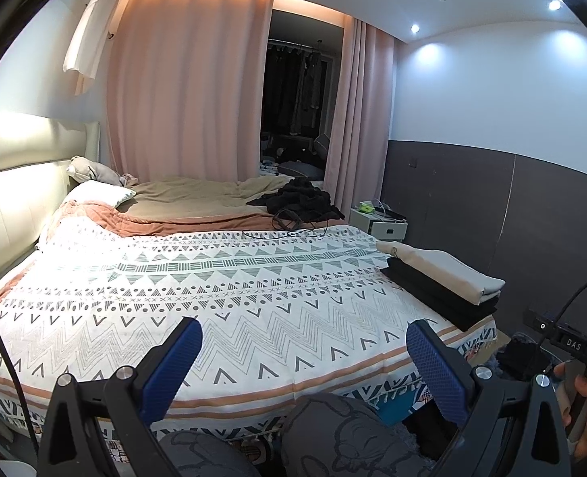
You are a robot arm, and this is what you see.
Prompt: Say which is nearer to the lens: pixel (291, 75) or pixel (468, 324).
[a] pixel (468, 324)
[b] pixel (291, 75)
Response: a

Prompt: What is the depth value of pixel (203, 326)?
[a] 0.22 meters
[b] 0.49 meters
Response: b

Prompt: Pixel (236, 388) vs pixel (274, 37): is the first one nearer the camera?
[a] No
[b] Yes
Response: b

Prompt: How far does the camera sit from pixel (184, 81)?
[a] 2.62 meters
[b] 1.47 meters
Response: b

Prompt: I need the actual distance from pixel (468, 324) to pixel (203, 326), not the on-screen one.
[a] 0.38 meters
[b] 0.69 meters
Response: b

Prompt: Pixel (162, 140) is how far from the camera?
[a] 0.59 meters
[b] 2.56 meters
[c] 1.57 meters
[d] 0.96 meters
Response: c

